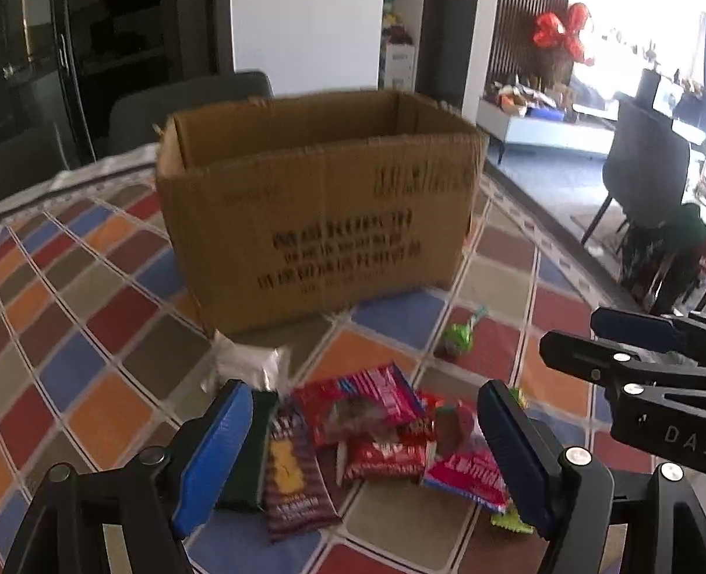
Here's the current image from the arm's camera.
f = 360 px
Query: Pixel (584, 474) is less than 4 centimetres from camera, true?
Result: nope
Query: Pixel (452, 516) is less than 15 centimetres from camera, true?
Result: nope
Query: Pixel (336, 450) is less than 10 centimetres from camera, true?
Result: nope
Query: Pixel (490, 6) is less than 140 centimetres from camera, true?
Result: nope
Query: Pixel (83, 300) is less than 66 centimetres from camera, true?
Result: yep
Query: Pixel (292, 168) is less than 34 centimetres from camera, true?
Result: yep
